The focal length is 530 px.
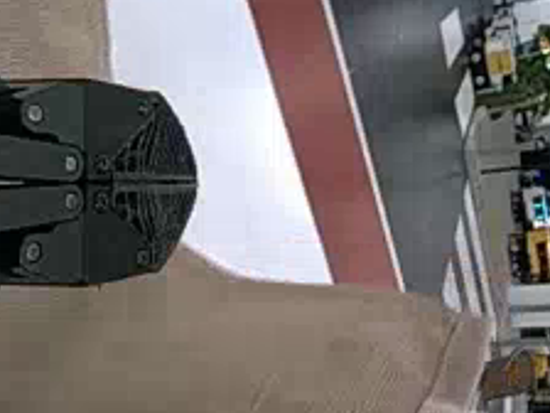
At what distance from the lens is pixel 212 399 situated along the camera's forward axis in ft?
0.67

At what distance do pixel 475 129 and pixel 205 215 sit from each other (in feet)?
25.35

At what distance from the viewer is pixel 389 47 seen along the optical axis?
398.3 cm

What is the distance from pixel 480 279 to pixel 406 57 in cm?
300.0

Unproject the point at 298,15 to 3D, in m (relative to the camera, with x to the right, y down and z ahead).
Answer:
(0.117, -0.917, 2.542)

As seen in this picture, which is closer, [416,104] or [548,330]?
[416,104]

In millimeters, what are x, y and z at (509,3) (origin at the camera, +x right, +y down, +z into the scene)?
(4850, -4229, 10215)

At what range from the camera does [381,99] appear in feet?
11.91

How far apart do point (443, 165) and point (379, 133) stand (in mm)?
2083

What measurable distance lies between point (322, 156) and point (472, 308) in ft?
12.00

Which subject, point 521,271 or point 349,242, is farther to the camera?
point 521,271

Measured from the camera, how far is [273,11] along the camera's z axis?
2325mm

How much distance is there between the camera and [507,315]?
7.11 meters

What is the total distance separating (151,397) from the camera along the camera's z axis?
21.6 centimetres

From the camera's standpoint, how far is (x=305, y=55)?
2565 mm

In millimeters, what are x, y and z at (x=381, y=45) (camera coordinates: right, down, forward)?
(787, -1187, 3802)

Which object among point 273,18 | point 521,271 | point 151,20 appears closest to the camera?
point 151,20

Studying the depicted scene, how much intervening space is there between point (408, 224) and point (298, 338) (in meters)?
3.75

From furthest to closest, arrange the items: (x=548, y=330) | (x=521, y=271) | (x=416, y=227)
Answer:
(x=521, y=271) > (x=548, y=330) > (x=416, y=227)

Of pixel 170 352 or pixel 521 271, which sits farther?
pixel 521 271

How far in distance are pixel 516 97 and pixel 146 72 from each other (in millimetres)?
8797

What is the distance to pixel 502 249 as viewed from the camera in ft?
26.41

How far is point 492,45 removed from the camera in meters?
8.04
